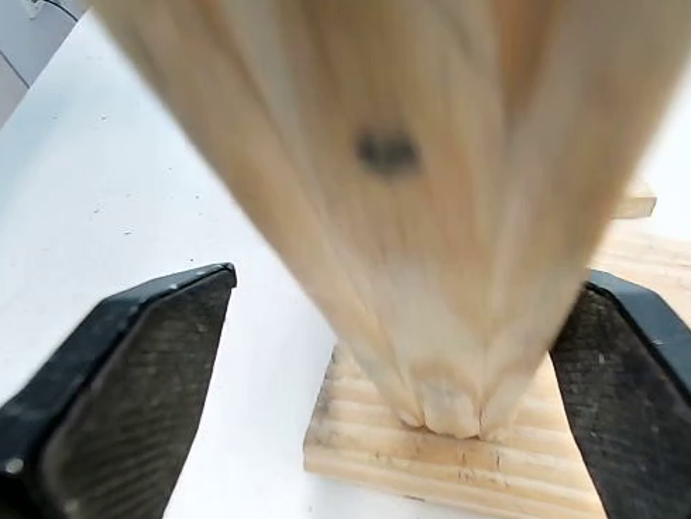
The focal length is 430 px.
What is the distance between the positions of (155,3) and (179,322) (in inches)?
2.03

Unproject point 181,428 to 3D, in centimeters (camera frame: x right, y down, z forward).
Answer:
(-2.9, 3.0, 7.9)

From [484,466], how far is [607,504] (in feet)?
0.205

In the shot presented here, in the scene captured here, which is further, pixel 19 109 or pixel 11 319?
pixel 19 109

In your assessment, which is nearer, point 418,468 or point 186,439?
point 186,439

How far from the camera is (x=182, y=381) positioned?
0.261 ft

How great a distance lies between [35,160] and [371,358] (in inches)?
12.45

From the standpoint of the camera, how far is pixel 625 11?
0.131 ft

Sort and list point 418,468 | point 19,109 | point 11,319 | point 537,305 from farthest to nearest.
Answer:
point 19,109, point 11,319, point 418,468, point 537,305

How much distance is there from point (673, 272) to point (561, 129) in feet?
0.480

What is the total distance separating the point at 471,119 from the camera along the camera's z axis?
45mm

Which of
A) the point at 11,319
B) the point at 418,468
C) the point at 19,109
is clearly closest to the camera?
the point at 418,468

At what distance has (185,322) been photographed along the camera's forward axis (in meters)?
0.080

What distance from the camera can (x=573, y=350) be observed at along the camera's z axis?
0.247 feet

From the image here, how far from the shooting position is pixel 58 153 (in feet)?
1.017

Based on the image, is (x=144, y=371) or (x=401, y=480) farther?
(x=401, y=480)

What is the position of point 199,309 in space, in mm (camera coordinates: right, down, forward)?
(-28, 10, 86)

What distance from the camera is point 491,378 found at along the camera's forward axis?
0.291 feet

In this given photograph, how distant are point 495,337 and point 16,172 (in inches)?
13.37

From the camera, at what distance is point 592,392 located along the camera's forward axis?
0.069m

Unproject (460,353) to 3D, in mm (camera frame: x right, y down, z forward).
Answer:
(22, 18, 80)

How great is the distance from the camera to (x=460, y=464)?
0.128m

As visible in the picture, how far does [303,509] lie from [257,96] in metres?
0.150
